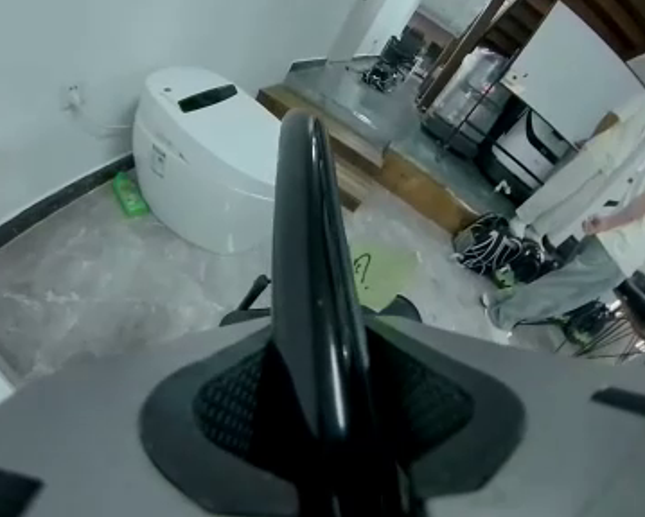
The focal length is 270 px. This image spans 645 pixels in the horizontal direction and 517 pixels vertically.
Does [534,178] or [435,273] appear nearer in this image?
[435,273]

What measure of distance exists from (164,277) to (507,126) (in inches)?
129.18

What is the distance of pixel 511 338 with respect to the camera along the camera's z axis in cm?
169.0

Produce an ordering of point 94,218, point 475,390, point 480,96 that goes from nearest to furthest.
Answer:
point 475,390
point 94,218
point 480,96

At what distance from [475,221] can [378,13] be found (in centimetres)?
315.8

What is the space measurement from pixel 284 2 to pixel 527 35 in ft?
9.214

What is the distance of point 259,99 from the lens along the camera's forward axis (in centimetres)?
168.3

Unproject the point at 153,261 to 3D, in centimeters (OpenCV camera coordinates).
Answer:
(-61.7, 3.6, 92.9)

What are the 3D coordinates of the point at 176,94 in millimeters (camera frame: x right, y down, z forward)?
(-453, -471, 659)

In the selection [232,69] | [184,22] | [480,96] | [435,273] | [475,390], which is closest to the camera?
[475,390]

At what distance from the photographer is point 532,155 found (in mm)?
2195

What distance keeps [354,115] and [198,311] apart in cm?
175.0

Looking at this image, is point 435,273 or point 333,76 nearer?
point 435,273

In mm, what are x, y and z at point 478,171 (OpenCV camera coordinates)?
(1691, -863, 2551)

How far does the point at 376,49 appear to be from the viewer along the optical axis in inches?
161.69

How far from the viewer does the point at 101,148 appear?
0.811m

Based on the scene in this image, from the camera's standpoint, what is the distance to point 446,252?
1904 mm

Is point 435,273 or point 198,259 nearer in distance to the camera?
point 198,259

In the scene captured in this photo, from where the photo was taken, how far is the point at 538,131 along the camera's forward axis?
2.052 meters

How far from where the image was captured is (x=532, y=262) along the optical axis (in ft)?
5.823

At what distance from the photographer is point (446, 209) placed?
6.458 ft

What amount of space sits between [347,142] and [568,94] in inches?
78.58

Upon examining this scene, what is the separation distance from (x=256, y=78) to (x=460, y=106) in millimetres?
2046
